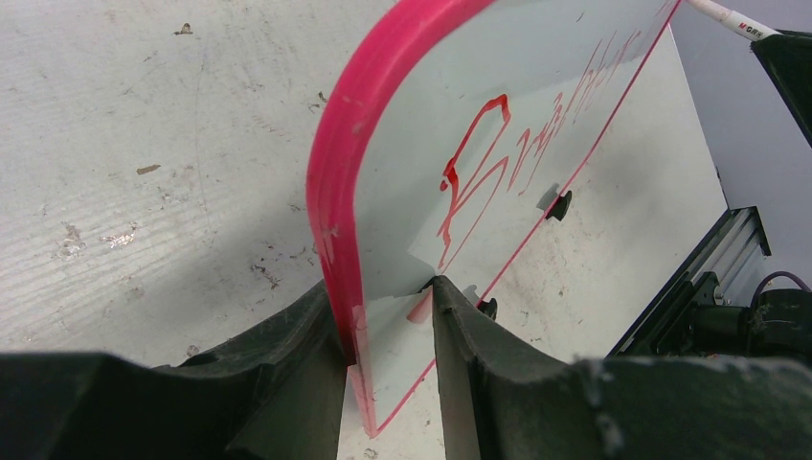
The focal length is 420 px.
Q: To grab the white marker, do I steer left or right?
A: right
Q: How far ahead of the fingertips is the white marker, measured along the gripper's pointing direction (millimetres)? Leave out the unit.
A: 196
